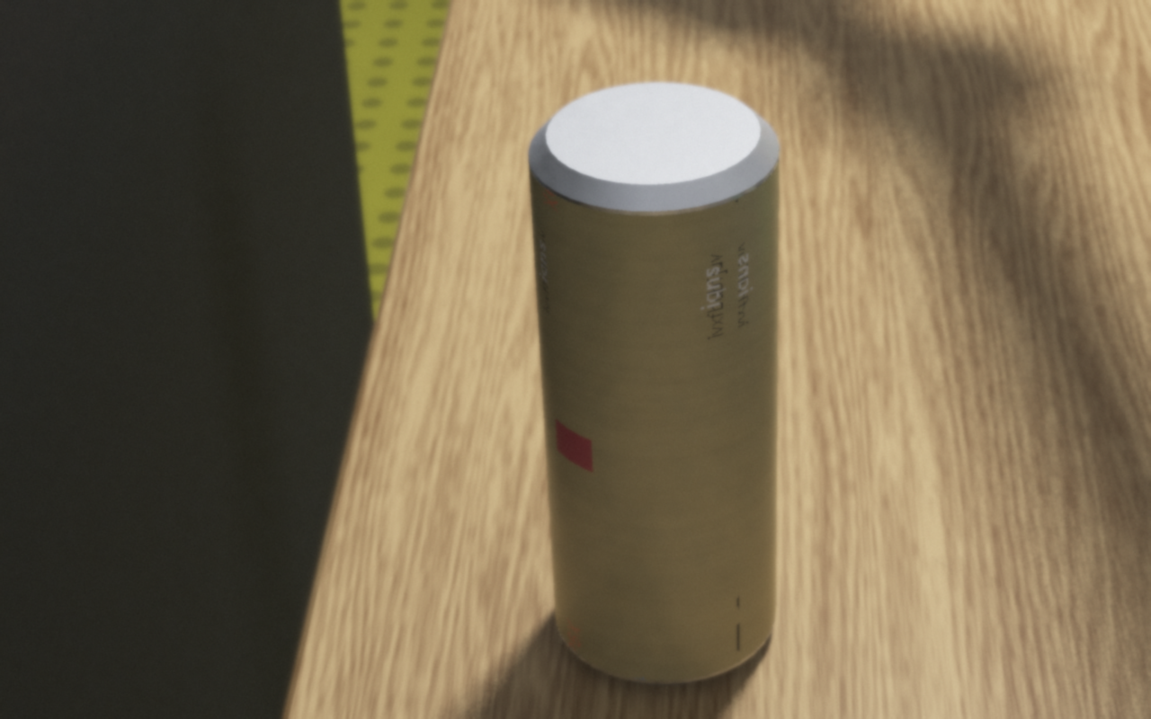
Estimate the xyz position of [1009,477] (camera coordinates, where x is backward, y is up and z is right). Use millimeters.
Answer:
(-607, -31, 113)

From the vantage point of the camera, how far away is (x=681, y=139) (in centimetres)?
48.7

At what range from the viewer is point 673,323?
19.10 inches

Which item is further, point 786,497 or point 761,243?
point 786,497

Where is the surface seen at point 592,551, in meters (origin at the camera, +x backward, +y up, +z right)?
(-0.526, -0.043, 0.004)

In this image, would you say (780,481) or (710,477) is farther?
(780,481)

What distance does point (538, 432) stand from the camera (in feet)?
2.075

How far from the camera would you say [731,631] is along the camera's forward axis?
537 mm

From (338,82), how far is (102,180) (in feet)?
1.679

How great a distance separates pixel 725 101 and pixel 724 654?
13.0 centimetres

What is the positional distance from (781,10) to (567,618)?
36.2 cm

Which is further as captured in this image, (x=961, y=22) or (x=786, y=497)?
(x=961, y=22)

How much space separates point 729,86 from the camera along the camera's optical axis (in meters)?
0.798

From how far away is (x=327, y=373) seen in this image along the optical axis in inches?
51.29

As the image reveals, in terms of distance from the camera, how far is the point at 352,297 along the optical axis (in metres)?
1.386

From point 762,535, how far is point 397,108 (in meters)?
1.729

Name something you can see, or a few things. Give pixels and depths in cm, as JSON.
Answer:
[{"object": "can", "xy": [659, 376], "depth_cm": 49.2}]

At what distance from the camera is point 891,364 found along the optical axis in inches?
25.70
